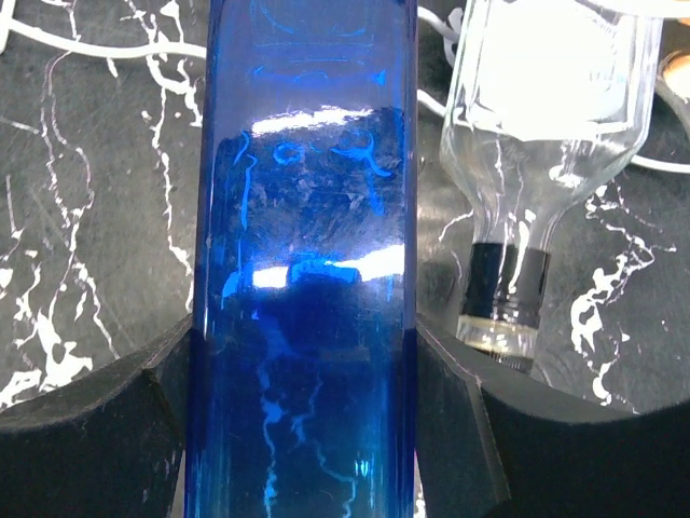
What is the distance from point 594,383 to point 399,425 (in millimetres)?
159

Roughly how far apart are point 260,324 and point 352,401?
0.102 feet

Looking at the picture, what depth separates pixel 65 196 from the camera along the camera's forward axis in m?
0.203

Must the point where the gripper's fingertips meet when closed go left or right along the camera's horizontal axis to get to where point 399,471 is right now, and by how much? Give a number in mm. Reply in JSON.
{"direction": "right", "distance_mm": 27}

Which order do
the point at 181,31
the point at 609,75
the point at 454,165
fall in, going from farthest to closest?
1. the point at 181,31
2. the point at 454,165
3. the point at 609,75

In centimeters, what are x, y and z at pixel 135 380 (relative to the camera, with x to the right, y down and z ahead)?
(-4.0, 2.3, 8.7)

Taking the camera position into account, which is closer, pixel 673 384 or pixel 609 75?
pixel 609 75

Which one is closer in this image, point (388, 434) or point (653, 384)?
point (388, 434)

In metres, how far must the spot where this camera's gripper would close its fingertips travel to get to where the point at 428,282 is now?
0.095

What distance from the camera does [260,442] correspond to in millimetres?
118

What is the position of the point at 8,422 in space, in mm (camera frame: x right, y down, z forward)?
(-47, 23, 61)

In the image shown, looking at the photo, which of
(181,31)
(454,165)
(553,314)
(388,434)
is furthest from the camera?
(553,314)

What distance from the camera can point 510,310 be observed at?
172 millimetres

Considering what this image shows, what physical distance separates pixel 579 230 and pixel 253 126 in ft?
0.608

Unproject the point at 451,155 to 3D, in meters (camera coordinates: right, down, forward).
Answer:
(0.042, -0.041, 0.189)

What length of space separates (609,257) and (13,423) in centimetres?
25.7

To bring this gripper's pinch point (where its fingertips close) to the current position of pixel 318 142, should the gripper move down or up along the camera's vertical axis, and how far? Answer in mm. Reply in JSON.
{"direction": "up", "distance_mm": 52}

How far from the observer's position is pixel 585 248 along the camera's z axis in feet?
0.795

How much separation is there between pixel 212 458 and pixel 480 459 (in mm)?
69

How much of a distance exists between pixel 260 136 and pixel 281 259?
3.4 centimetres

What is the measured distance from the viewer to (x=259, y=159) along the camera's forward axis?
0.409 feet

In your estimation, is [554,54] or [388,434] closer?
[388,434]

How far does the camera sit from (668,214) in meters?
0.251

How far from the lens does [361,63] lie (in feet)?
0.425

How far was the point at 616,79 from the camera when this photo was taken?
0.535 ft

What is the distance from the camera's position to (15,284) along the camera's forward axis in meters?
0.196

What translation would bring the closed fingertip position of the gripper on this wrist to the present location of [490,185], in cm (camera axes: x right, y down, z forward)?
(6.7, -4.8, 3.1)
